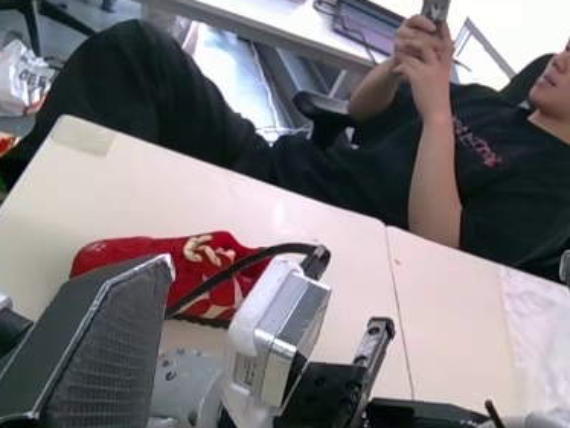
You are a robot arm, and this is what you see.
distance camera the spot at pixel column 172, row 159
(A) 67.7 centimeters
(B) 148.1 centimeters

(A)

What's the spatial distance between the spot at pixel column 256, row 306 and the spot at pixel column 569, row 46?
(A) 101.9 centimeters
(B) 47.1 centimeters

(A)

Quick one: depth of the spot at pixel column 441, row 89?
(A) 95.0 centimeters
(B) 196.7 centimeters
(C) 407.1 centimeters

(A)

I want to know how far the spot at pixel column 57, row 262 is from the camera.
(A) 50.0 centimeters
(B) 73.8 centimeters
(C) 108.9 centimeters

(A)

I'd like the distance from the camera to the spot at pixel column 569, row 46.
(A) 103.3 centimeters
(B) 38.1 centimeters
(C) 23.1 centimeters
(D) 62.7 centimeters

(A)

From where this photo was taken, how far away is the spot at pixel column 488, row 163?
(A) 300.9 centimeters
(B) 97.0 centimeters
(C) 170.8 centimeters
(D) 55.1 centimeters

(B)

What is the Euclidean distance between the spot at pixel column 57, row 262 and the spot at pixel column 532, row 93?
(A) 90.0 centimeters
(B) 55.8 centimeters

(A)

What is the depth value of the spot at pixel column 256, row 306?
(A) 7.8 centimeters
(B) 13.2 centimeters
(C) 22.2 centimeters
(D) 4.6 centimeters

(C)

